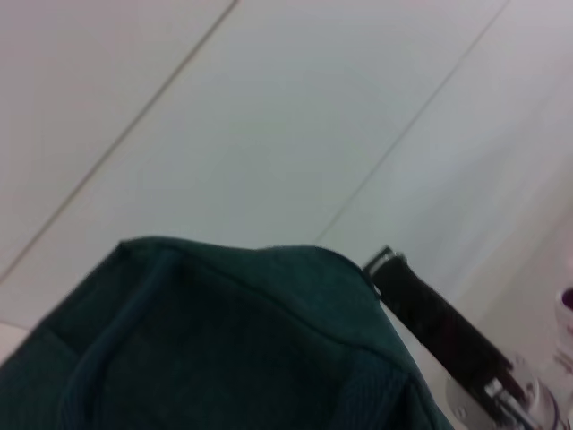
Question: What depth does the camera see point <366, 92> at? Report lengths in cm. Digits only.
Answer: 66.8

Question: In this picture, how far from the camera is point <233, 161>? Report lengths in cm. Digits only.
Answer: 57.8

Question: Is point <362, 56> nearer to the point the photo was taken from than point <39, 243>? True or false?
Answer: False

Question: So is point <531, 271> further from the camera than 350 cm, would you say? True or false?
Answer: False

